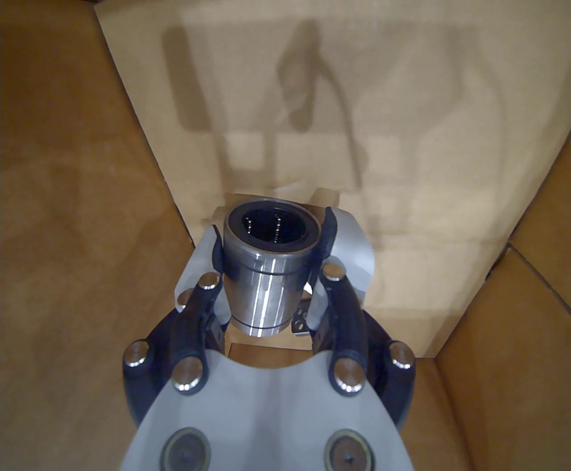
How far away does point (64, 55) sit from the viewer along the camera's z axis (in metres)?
0.073

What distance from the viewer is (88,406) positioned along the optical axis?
82 mm

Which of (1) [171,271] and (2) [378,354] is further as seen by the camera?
(1) [171,271]

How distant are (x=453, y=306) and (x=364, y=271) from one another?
5.50 inches

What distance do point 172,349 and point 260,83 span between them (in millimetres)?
111

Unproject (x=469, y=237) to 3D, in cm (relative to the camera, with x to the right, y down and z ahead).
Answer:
(12.1, 0.6, 12.5)

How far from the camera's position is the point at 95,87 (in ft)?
0.290

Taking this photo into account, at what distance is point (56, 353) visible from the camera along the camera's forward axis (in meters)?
0.072

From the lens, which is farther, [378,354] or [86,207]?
[86,207]

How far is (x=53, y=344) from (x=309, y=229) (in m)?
0.112

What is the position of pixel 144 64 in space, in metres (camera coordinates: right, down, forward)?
(-0.063, -0.078, 0.096)

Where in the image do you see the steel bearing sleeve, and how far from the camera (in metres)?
(270, 271), 0.095 metres

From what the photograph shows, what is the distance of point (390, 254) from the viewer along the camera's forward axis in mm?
142

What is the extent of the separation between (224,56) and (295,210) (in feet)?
0.262

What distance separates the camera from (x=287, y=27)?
0.082 metres

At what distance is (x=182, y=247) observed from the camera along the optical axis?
154 mm

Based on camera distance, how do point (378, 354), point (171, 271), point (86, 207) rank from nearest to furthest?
point (378, 354) → point (86, 207) → point (171, 271)

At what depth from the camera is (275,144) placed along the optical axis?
0.111 metres
